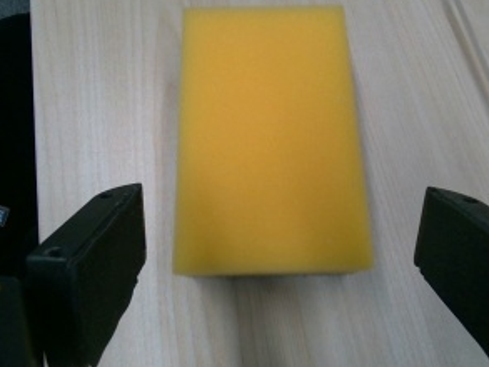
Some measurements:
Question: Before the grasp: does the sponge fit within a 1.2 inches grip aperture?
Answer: no

